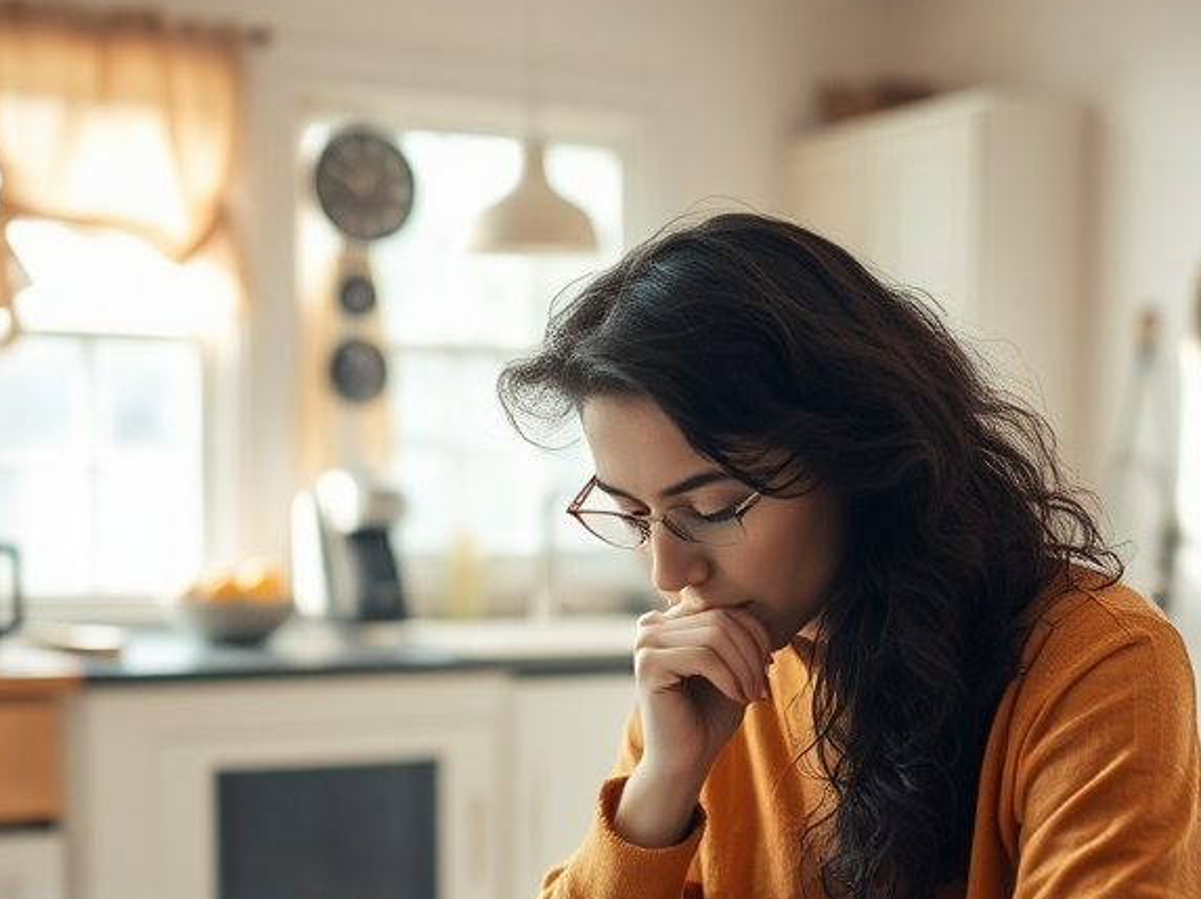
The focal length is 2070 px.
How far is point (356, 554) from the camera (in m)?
4.094
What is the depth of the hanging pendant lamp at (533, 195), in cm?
385.0
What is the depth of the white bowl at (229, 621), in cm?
384.0
